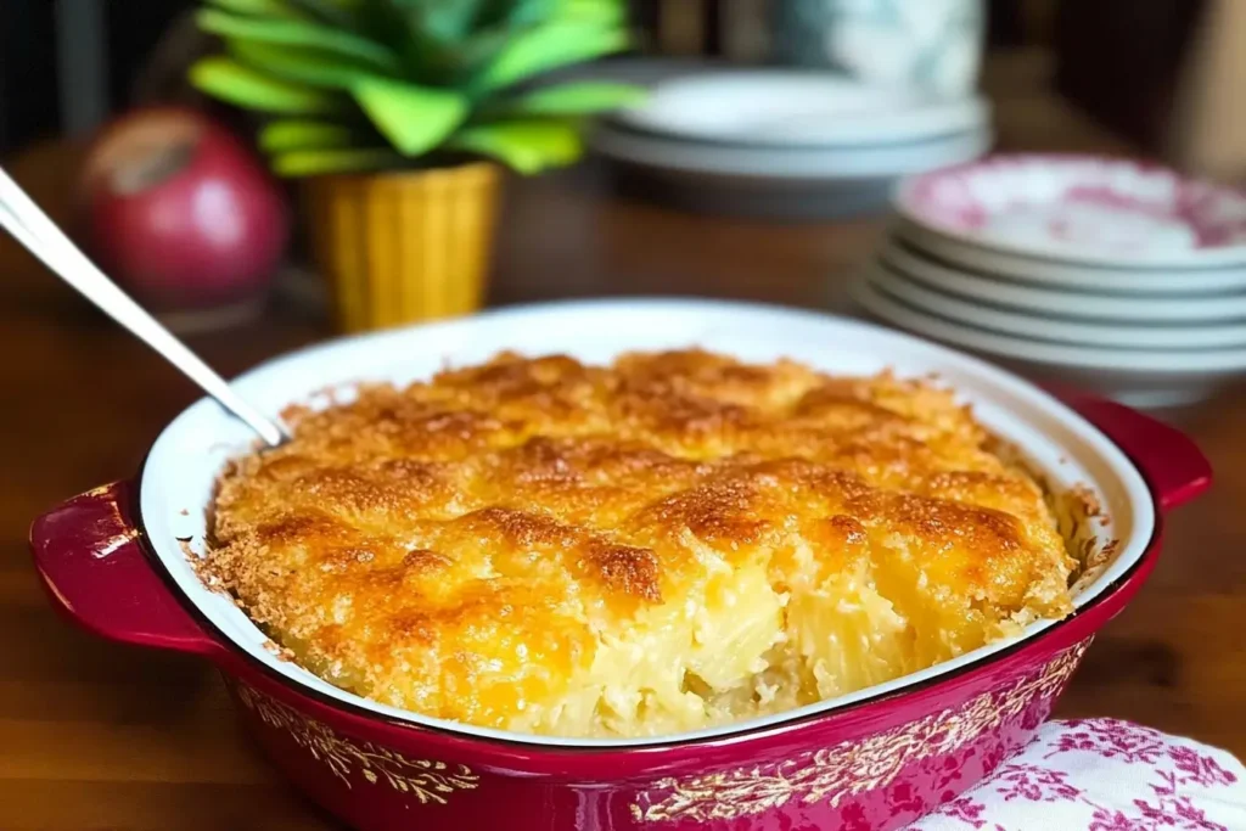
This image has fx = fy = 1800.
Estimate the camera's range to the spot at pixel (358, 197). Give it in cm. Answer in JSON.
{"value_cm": 78.1}
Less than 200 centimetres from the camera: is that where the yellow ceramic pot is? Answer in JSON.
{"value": true}
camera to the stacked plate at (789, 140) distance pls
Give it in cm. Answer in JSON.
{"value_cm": 99.7}
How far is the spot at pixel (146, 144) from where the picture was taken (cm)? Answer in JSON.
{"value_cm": 82.8}
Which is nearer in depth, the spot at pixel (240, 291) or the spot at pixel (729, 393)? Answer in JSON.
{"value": "spot at pixel (729, 393)"}
